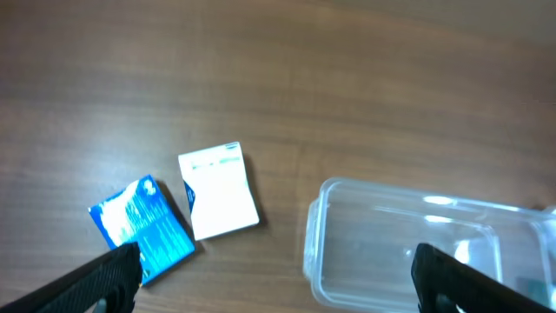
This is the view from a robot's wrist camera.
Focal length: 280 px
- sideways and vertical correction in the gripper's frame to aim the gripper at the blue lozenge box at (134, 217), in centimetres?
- Left by 17.3 centimeters and down by 14.1 centimeters.
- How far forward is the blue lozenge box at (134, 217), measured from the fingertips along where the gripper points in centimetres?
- About 19.9 centimeters.
